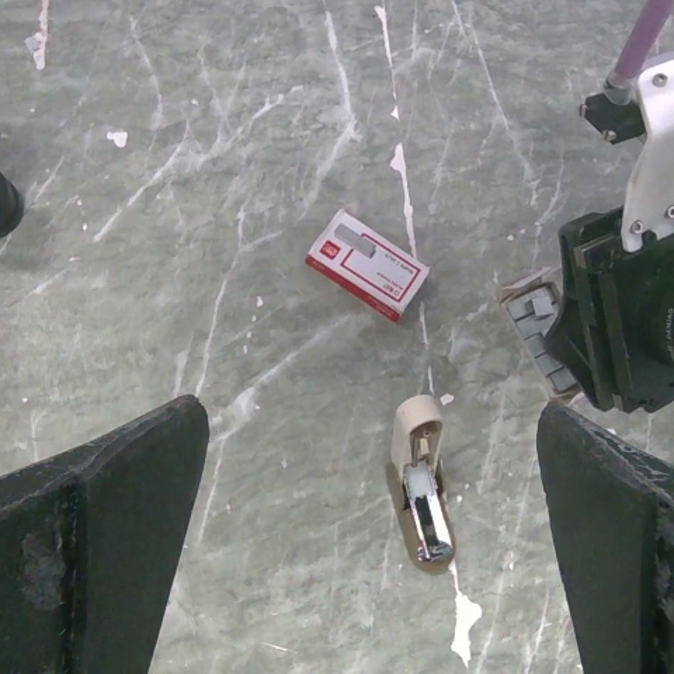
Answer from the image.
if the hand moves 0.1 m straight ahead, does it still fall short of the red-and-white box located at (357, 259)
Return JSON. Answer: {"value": true}
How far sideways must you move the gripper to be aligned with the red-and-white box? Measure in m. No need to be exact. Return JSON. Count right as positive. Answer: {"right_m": -0.02}
